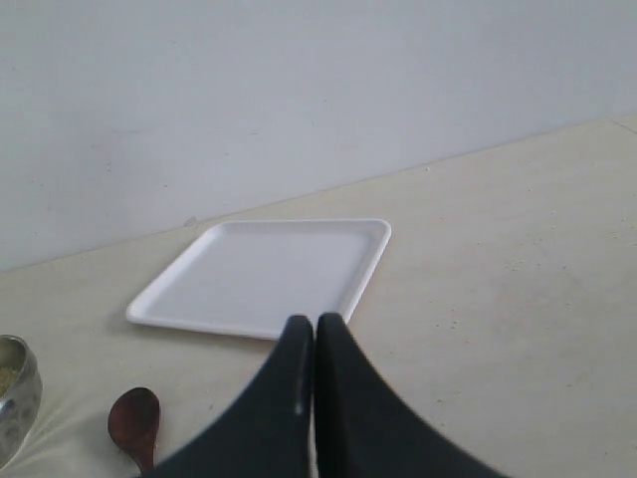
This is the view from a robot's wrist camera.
On which side of the gripper does the spoon seen at (133, 417) appear in the picture, right or left?
(A) right
(B) left
-> B
Hey, are your fingertips off to the left of the round metal bowl seen at (21, 398)?
(A) Yes
(B) No
-> B
Retreating from the round metal bowl seen at (21, 398): gripper down or up in the image?
(A) up
(B) down
-> A
